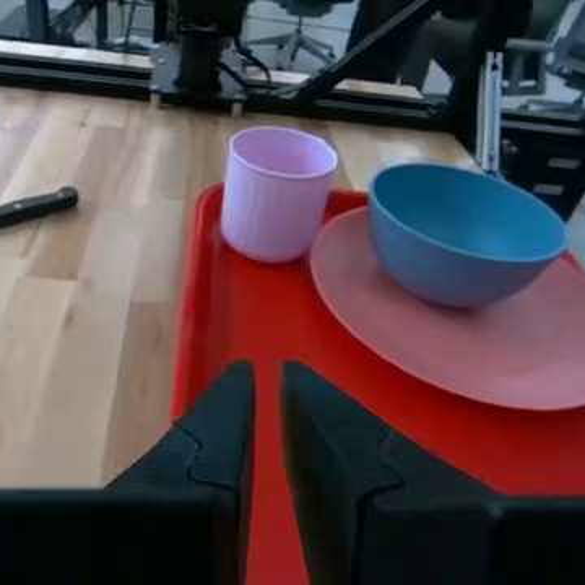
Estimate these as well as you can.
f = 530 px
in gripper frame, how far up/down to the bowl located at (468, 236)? Down: 0.055 m
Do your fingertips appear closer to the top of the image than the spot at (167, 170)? No
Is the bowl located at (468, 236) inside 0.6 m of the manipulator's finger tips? Yes
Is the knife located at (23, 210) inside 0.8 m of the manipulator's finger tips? Yes
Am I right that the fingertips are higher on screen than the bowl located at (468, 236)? No
